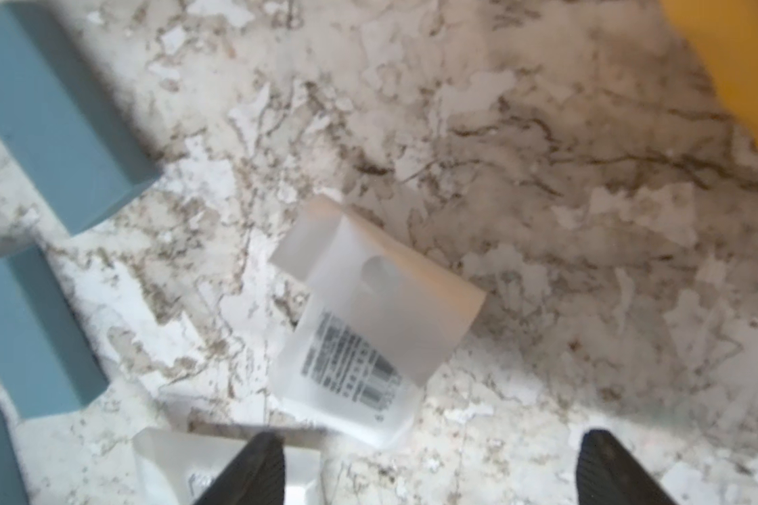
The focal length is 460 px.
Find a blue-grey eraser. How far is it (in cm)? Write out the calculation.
Position in the image: (20, 71)
Edges: (6, 146), (95, 81)
Size in pixels = √((95 − 6)² + (146 − 81)²) = 110 px
Physical size ≈ 2.5 cm
Distance from the camera = focal length × physical size ÷ size in pixels = 460 × 2.5 ÷ 110 = 10.5 cm
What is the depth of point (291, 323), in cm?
11.7
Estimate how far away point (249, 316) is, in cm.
11.8
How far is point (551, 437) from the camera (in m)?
0.112
